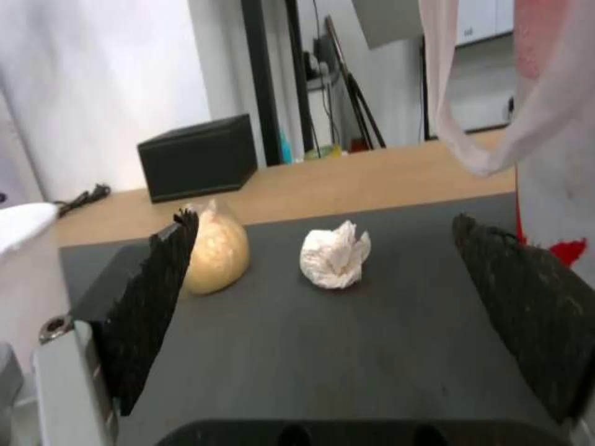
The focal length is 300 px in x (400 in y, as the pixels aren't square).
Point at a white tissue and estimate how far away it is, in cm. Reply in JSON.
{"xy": [331, 256], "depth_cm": 26.5}
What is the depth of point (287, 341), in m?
0.239
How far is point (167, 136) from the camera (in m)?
0.597
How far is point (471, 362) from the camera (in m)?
0.194
